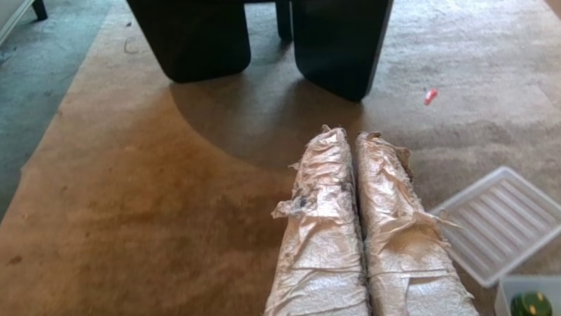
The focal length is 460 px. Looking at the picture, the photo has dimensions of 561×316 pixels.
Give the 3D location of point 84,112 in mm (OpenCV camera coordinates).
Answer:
(-538, -123, 1296)

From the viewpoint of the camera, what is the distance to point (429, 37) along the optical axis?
1.46m

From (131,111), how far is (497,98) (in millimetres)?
1004

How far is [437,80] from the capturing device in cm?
128.7

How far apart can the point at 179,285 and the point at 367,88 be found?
26.41 inches

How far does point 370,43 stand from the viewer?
1.07 meters

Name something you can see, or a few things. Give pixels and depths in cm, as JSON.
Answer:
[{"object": "green die", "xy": [530, 309], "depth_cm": 73.6}, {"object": "flat ribbed translucent lid", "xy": [504, 223], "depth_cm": 92.1}]

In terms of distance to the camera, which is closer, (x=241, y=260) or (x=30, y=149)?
(x=241, y=260)

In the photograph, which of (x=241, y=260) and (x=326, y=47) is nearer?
(x=241, y=260)

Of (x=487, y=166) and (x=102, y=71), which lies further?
(x=102, y=71)

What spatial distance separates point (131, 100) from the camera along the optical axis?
1325 millimetres

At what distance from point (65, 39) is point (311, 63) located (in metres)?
0.89

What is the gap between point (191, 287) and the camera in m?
0.88

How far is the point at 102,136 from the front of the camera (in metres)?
1.22

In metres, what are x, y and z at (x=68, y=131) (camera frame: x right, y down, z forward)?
(-0.560, -0.068, 1.246)

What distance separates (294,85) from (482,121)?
1.722 ft

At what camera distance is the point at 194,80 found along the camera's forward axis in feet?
4.47

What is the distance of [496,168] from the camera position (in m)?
1.03
